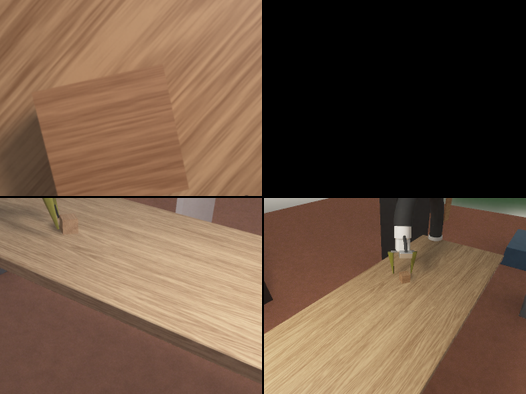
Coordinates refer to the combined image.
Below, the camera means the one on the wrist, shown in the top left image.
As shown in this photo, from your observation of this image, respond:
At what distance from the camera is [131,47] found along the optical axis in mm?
125

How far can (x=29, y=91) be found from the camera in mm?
125

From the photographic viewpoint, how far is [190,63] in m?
0.125

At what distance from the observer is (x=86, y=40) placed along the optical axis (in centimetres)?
12.4

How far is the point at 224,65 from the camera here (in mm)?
125

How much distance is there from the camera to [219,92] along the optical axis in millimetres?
126

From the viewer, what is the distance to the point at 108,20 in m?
0.124

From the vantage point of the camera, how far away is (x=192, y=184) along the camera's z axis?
12.9 centimetres

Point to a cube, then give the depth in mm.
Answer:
(111, 140), 88 mm
